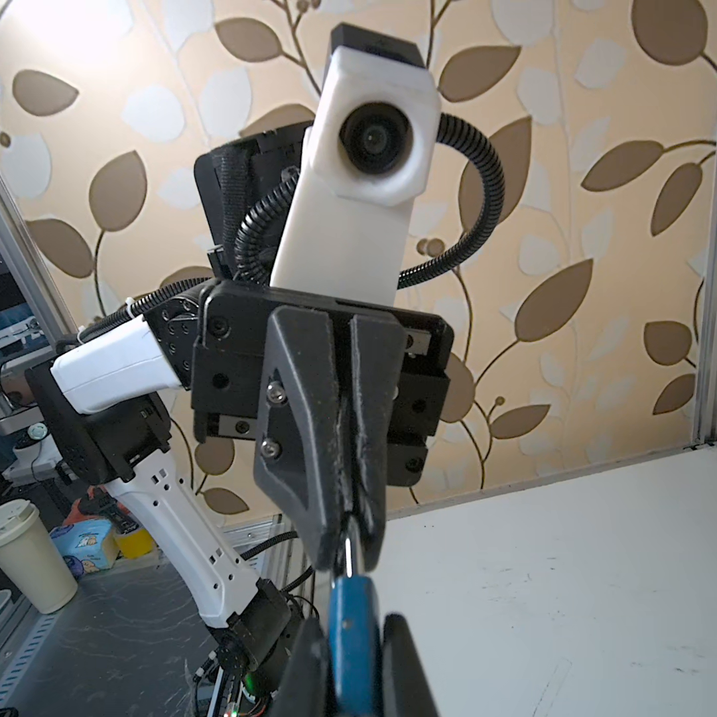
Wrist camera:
Depth estimate for the blue padlock at (351,647), please. (in centimeters) 8.0cm
